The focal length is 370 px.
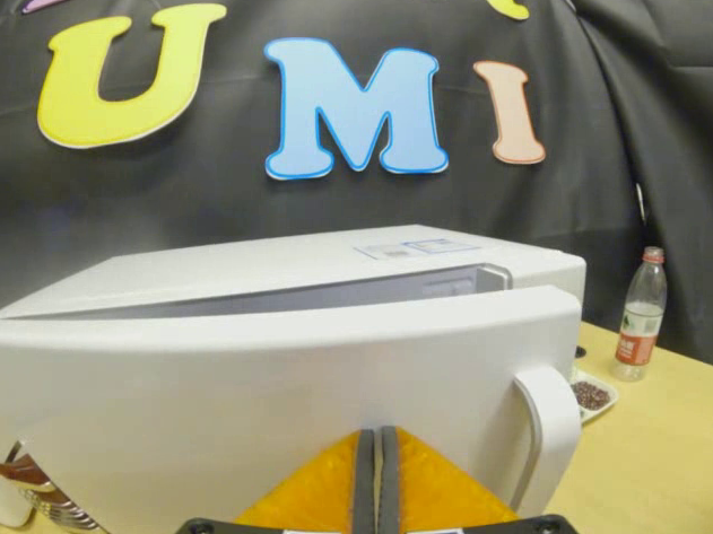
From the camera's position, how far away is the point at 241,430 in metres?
0.13

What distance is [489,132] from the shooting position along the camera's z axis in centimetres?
72.9

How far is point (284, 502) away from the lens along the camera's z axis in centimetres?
8.4

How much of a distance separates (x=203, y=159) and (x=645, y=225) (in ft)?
3.69

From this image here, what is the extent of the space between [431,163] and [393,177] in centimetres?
9.2

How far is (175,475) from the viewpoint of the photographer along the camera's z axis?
132 millimetres

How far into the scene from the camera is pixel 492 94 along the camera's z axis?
734 millimetres

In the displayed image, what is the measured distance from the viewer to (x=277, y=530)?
6.5 cm

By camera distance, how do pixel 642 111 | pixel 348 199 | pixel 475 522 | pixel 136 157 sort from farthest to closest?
pixel 642 111 > pixel 348 199 > pixel 136 157 > pixel 475 522

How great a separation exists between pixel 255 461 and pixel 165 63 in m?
0.66

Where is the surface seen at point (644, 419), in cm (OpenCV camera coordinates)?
(39.5, 24.0, 33.7)

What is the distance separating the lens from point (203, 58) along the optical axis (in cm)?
49.4

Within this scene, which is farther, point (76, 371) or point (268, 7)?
point (268, 7)

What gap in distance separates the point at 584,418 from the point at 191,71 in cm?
85.0

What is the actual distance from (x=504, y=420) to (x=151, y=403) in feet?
0.51

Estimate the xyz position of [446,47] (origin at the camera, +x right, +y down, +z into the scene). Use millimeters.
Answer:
(203, -587, 684)

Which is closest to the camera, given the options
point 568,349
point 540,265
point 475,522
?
point 475,522

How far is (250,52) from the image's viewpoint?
0.52 metres

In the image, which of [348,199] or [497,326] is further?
[348,199]

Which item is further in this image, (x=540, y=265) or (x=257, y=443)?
(x=540, y=265)

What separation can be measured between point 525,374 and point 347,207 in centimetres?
50.9

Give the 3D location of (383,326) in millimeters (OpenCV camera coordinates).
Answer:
(10, 26, 136)

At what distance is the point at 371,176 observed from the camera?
624 millimetres
